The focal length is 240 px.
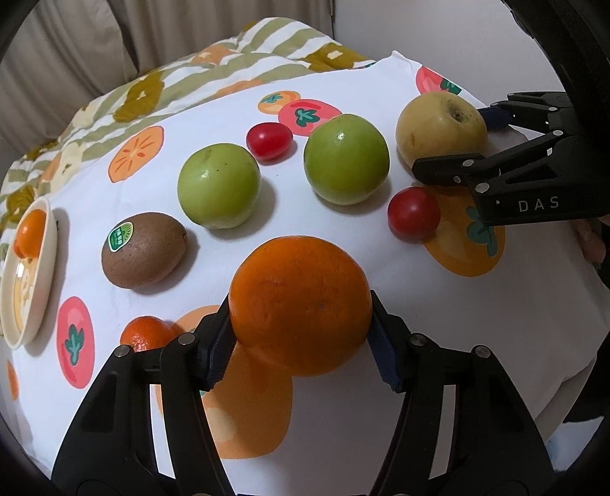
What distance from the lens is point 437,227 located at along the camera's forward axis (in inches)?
5.57

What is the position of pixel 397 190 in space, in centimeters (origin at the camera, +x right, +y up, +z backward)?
(6.8, 3.1, -15.7)

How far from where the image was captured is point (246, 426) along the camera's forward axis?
0.306 ft

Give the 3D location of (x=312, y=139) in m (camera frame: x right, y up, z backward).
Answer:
(0.005, 0.054, -0.128)

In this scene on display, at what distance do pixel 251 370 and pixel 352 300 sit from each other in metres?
0.07

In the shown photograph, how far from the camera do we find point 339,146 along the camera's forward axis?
11.8cm

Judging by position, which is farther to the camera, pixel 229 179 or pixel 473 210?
pixel 473 210

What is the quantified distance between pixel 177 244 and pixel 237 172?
57 mm

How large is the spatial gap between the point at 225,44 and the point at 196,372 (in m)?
1.18

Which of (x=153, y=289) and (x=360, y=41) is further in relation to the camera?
(x=360, y=41)

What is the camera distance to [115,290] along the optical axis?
0.13 meters

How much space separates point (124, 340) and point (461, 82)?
868mm

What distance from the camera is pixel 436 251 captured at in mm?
134

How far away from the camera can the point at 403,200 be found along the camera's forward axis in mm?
126

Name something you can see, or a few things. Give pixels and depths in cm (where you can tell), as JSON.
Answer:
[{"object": "fruit-print cloth", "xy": [477, 324], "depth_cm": 10.9}, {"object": "cream bowl", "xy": [47, 267]}, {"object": "big orange", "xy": [297, 275], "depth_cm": 8.0}, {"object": "small mandarin", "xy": [146, 334], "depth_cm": 9.4}, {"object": "kiwi", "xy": [143, 250], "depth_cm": 11.0}]

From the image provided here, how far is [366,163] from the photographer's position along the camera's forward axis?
0.12 metres

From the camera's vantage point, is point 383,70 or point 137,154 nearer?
point 137,154

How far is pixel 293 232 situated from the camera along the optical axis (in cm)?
14.6
